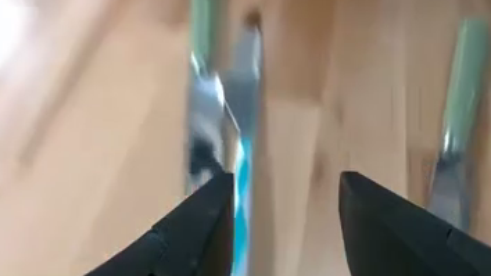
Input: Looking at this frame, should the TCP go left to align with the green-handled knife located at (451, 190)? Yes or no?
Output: no
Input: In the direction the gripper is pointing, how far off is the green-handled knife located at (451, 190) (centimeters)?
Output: 8.6
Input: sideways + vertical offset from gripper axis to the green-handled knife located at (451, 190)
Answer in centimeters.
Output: right: 8.2 / down: 4.7
